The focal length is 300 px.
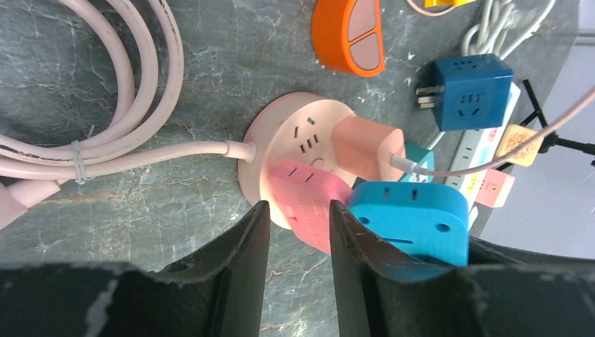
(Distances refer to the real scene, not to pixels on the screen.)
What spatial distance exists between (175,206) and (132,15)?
109mm

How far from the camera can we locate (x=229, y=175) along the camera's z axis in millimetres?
210

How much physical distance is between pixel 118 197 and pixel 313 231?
112 millimetres

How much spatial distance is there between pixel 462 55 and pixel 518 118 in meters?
0.36

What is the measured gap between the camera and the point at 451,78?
28.3cm

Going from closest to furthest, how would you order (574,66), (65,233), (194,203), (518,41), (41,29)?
1. (41,29)
2. (65,233)
3. (194,203)
4. (518,41)
5. (574,66)

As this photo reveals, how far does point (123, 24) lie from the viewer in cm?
14.2

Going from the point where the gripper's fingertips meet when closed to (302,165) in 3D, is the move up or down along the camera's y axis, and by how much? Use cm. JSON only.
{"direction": "up", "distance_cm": 2.1}

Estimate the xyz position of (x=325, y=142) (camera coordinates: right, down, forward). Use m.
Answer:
(0.015, -0.019, 0.206)

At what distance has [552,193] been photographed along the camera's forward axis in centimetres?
69.8

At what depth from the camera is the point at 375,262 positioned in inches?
2.97

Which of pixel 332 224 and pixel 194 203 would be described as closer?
pixel 332 224

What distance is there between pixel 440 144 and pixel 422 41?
0.527 ft

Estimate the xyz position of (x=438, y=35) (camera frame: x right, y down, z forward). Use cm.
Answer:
(14.3, -14.1, 31.6)

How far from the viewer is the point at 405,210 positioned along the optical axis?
13.5 centimetres

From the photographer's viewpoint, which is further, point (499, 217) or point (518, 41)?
point (499, 217)

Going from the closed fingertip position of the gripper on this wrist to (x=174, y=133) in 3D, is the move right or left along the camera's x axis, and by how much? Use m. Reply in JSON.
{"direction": "left", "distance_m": 0.072}

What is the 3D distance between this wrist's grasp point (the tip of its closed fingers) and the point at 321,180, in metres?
0.02

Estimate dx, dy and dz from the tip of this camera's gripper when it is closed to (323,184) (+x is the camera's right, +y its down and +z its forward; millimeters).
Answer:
(13, -11, 8)

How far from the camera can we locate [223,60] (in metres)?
0.18

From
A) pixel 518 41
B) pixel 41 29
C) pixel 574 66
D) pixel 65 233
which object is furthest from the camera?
pixel 574 66

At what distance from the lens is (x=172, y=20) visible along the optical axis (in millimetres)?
145

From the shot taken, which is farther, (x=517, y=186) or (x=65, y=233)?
(x=517, y=186)

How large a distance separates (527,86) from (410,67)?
0.39 m

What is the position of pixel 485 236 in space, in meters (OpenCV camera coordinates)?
(0.467, 0.170, 0.770)

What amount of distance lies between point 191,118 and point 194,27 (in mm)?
50

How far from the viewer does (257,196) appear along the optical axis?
195mm
